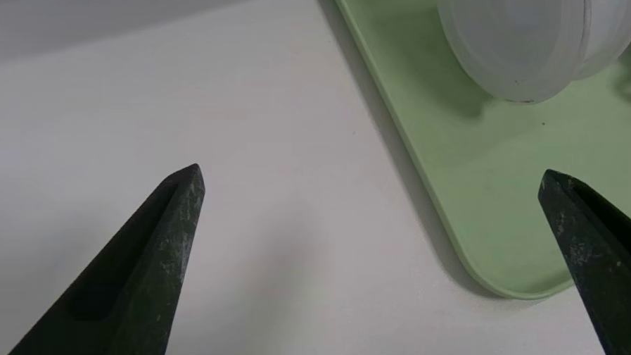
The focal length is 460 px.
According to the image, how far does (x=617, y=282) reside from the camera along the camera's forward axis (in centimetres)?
8.6

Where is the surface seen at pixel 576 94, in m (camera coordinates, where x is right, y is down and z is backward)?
(0.160, -0.051, -0.272)

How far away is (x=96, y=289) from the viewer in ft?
0.263

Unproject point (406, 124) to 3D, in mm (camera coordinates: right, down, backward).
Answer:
(52, -30, -255)

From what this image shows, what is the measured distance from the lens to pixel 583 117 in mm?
266

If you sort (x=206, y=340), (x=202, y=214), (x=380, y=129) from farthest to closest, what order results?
1. (x=380, y=129)
2. (x=202, y=214)
3. (x=206, y=340)

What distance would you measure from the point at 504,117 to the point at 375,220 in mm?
100

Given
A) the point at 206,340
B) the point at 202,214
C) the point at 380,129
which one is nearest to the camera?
the point at 206,340

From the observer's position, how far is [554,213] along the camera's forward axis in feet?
0.379

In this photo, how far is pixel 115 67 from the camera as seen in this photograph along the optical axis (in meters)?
0.260

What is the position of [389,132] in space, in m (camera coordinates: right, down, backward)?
(0.042, -0.025, -0.257)

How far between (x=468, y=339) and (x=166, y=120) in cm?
19.5

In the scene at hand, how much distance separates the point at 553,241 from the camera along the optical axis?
0.237 metres

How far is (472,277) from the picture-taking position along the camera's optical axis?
0.230 m

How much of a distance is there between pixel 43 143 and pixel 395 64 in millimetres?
198

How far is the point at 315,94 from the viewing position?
0.862 ft

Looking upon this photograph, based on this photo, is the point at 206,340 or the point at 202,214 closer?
the point at 206,340

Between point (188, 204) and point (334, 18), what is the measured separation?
203 mm

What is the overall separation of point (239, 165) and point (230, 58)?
0.067m

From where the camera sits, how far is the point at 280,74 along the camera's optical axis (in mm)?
266

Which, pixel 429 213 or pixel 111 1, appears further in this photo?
pixel 111 1

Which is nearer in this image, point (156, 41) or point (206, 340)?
point (206, 340)

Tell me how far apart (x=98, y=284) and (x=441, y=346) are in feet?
0.590
